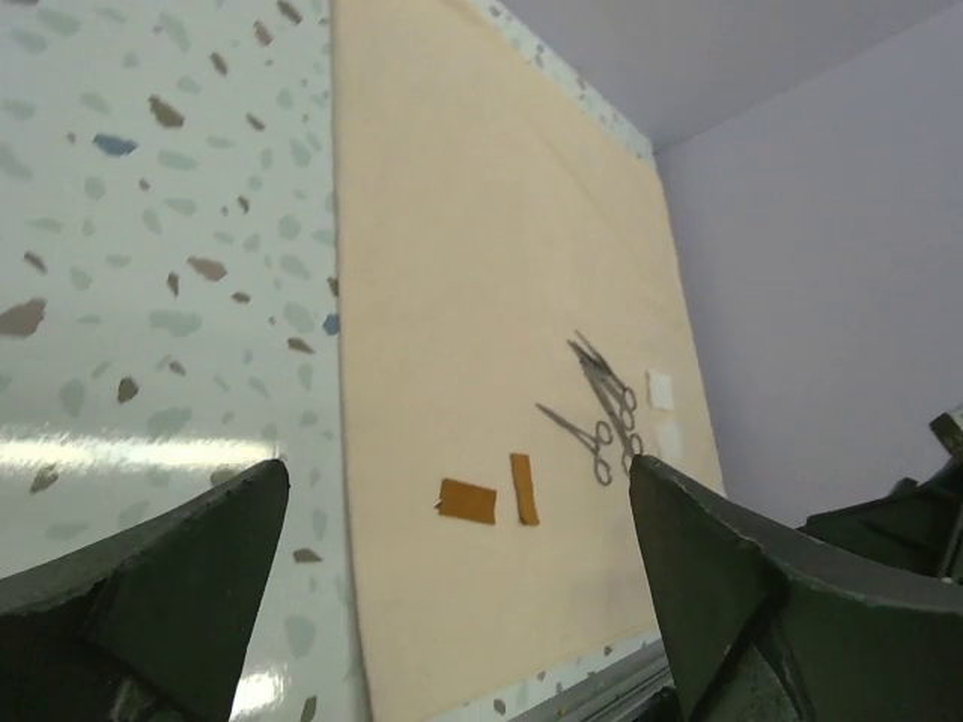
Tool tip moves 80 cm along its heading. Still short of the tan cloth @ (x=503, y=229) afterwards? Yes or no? no
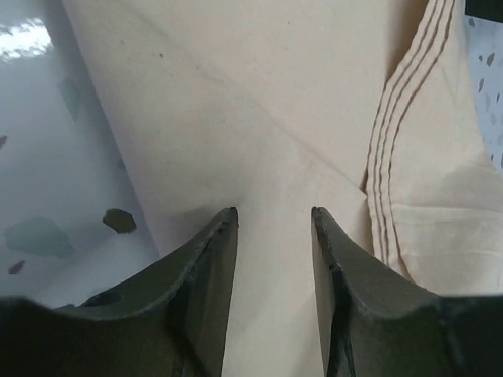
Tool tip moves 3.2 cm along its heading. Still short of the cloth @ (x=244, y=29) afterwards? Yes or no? yes
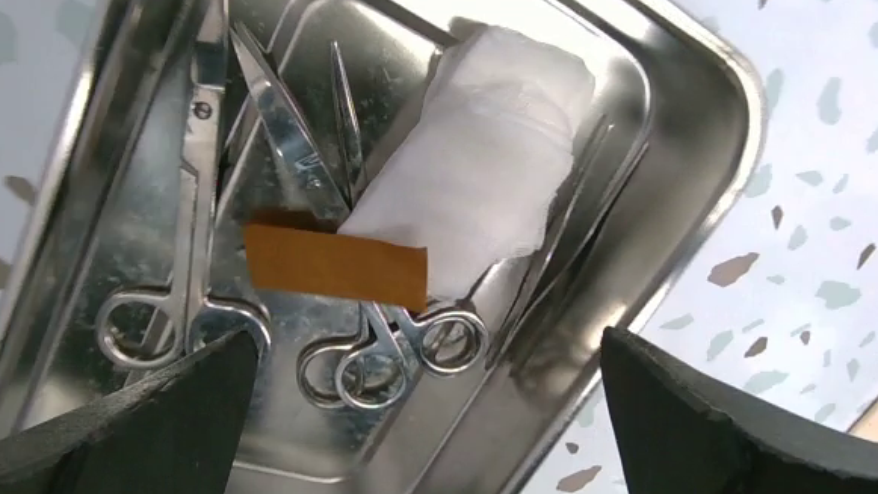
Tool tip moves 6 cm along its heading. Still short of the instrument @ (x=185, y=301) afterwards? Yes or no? no
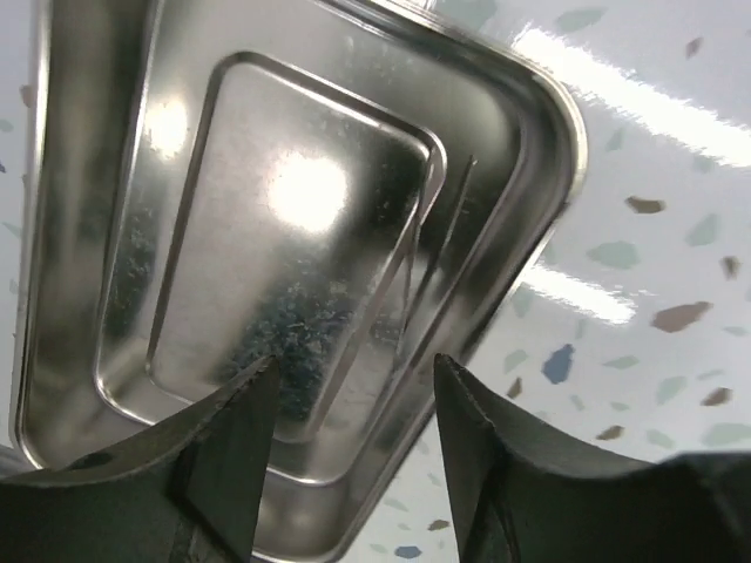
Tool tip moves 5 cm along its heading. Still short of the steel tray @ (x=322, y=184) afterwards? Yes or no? yes
